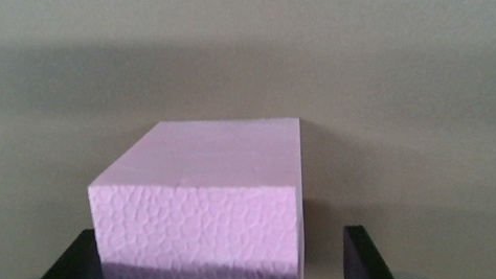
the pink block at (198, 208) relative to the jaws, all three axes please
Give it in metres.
Left 0.004 m, up 0.033 m and back 0.052 m.
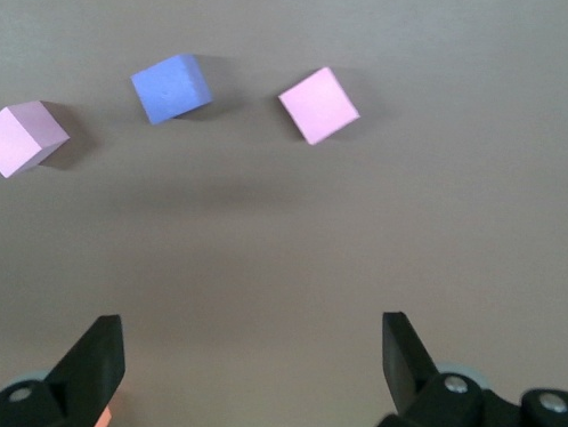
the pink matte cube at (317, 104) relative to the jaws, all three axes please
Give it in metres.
Right 0.050 m, up 0.081 m and forward 0.310 m.
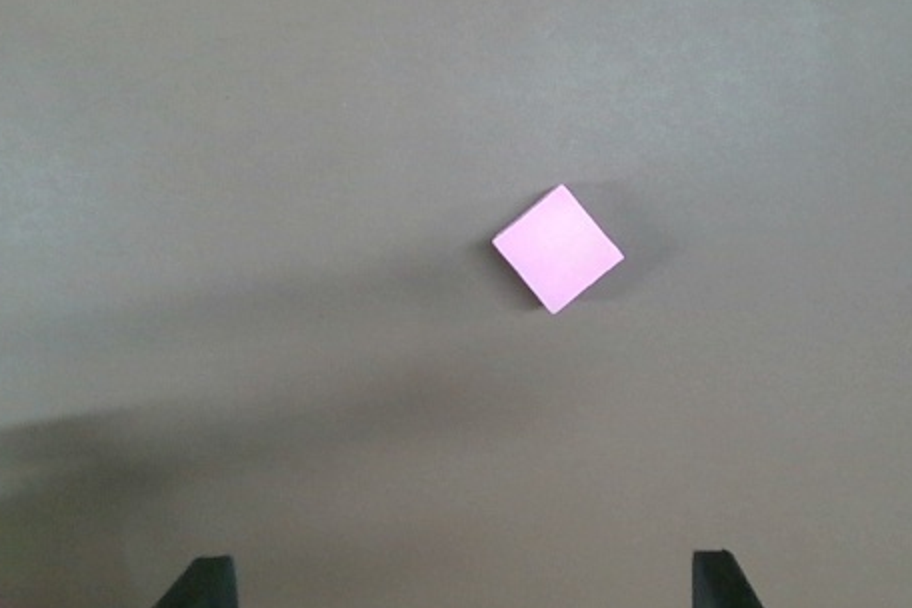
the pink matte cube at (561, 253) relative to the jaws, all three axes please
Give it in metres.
Right 0.041 m, up 0.039 m and forward 0.342 m.
